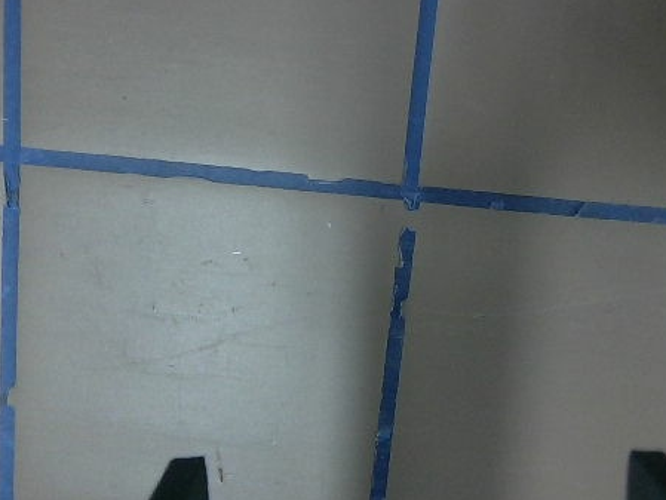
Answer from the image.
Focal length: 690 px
Question: Give me the range from the camera to the point at (295,273). [cm] Just the number.
Answer: 42.0

Question: Give me the range from the camera to the point at (5,112). [cm] Just the number.
Answer: 40.5

Question: Give me the range from the camera to the point at (229,152). [cm] Just the number.
Answer: 40.6

